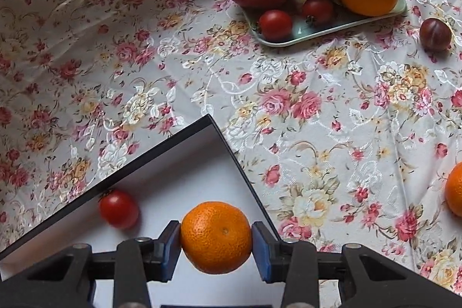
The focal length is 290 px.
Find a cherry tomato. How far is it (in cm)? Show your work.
Pixel: (119, 210)
Edges: (106, 194), (131, 226)
Apparent size = √((131 − 106)² + (226 − 194)²) = 41 px
True size ≈ 3.5 cm
Distance from the camera = focal length × true size ÷ apparent size = 290 × 3.5 ÷ 41 = 24.8 cm
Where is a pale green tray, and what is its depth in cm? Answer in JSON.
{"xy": [345, 19], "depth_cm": 25.7}
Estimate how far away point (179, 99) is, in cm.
29.1
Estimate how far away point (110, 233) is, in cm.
25.7
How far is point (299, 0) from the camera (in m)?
0.286
